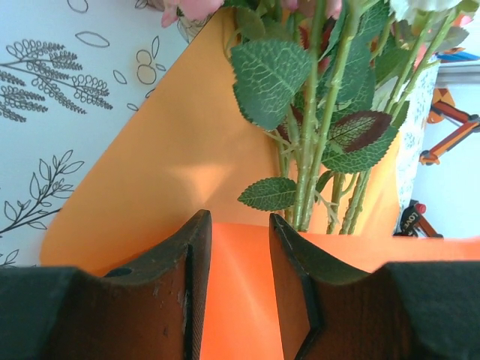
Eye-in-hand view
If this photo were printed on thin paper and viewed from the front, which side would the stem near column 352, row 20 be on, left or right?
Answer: right
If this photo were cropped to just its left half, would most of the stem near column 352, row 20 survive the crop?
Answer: no
